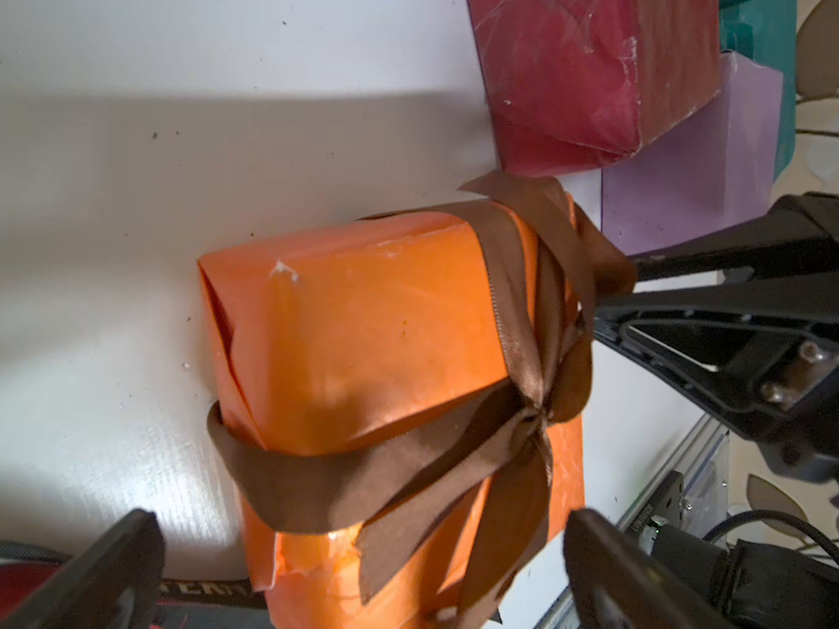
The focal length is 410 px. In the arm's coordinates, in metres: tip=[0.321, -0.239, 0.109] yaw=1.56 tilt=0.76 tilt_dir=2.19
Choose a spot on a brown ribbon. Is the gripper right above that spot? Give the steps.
Brown ribbon: pixel (396, 483)
Where the gripper would land: (336, 507)
Offset right in the picture ≈ 0.019 m
Offset up in the picture ≈ 0.001 m
Picture right, in the arm's axes = (cos(yaw), sin(yaw)) = (cos(1.56), sin(1.56)) = (0.011, 1.000)
Picture up, in the arm's axes = (-sin(yaw), cos(yaw)) = (-1.000, 0.011)
Move = offset right * picture right + offset up * picture up = 0.019 * (0.011, 1.000) + 0.001 * (-1.000, 0.011) = (-0.001, 0.019) m
Target = tip + move = (0.321, -0.239) + (-0.001, 0.019) = (0.320, -0.220) m
Length of the move = sqrt((-0.001)^2 + 0.019^2) = 0.019 m
Lined up (within 0.02 m)? 0.019 < 0.02, so yes
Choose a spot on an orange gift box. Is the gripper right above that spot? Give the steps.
Orange gift box: pixel (355, 333)
Where the gripper would land: (336, 507)
Offset right in the picture ≈ 0.009 m
Offset up in the picture ≈ 0.040 m
Picture right, in the arm's axes = (cos(yaw), sin(yaw)) = (cos(1.56), sin(1.56)) = (0.011, 1.000)
Picture up, in the arm's axes = (-sin(yaw), cos(yaw)) = (-1.000, 0.011)
Move = offset right * picture right + offset up * picture up = 0.009 * (0.011, 1.000) + 0.040 * (-1.000, 0.011) = (-0.040, 0.009) m
Target = tip + move = (0.321, -0.239) + (-0.040, 0.009) = (0.281, -0.230) m
Length of the move = sqrt((-0.040)^2 + 0.009^2) = 0.041 m
Lined up (within 0.02 m)? 0.041 >= 0.02, so no
